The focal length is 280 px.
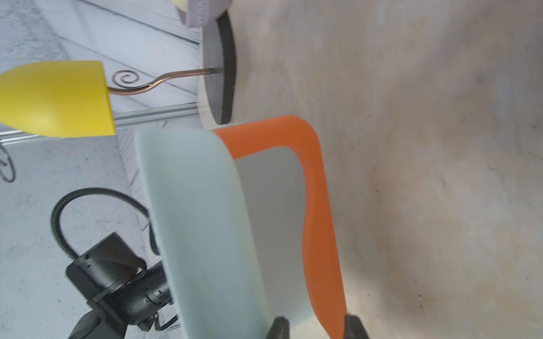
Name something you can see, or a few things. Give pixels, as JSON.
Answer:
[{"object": "orange handle", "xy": [316, 209]}]

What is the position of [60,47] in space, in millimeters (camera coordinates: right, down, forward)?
(-403, -225, 614)

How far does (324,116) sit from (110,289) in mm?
372

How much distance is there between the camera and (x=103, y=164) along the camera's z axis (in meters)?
0.864

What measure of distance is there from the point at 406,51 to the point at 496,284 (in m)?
0.112

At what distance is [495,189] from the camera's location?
0.104 m

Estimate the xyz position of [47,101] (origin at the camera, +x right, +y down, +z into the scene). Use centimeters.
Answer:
(-22.3, -6.6, 32.5)

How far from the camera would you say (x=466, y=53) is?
10.2cm

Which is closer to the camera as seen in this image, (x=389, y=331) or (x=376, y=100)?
(x=376, y=100)

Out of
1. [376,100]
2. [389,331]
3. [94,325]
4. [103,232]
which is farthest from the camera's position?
[103,232]

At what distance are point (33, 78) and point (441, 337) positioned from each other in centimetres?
41.8

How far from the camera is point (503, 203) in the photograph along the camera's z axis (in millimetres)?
102

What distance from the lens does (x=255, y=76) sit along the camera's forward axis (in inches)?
14.24

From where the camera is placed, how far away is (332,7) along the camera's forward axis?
0.585 ft

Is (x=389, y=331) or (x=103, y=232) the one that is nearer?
(x=389, y=331)

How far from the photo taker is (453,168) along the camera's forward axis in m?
0.121

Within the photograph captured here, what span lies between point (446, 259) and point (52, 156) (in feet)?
3.144

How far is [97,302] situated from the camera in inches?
16.42
